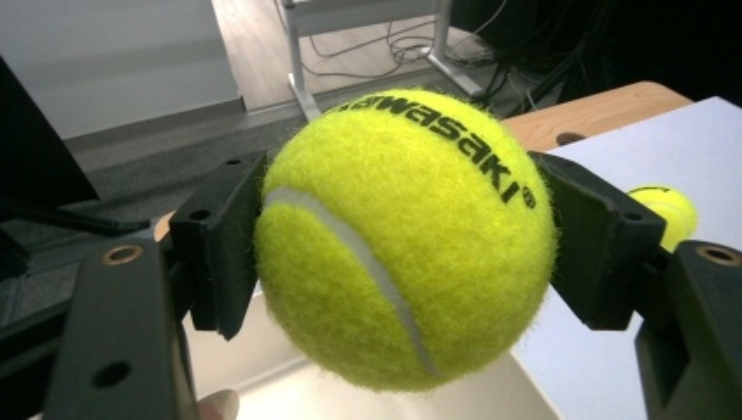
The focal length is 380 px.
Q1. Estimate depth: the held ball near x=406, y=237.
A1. Approx. 5.5 cm

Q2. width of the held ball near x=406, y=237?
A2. Approx. 5.6 cm

